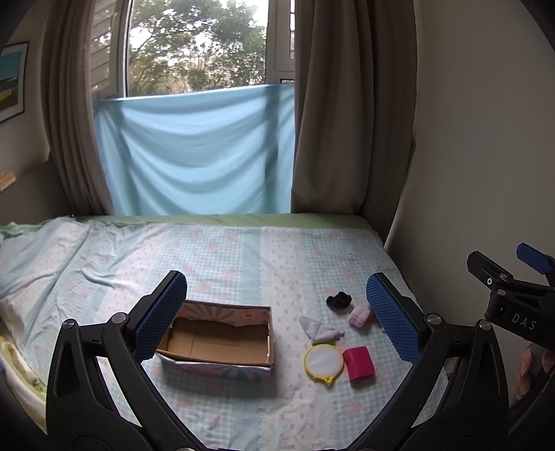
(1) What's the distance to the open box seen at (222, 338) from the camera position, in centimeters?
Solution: 51.8 centimeters
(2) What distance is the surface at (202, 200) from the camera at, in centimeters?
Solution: 124.6 centimeters
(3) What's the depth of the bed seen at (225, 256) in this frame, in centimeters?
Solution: 80.9 centimeters
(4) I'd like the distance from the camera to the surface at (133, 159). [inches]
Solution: 42.0 inches
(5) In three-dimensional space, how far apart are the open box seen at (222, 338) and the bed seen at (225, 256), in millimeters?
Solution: 350 millimeters
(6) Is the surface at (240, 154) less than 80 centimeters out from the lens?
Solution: no
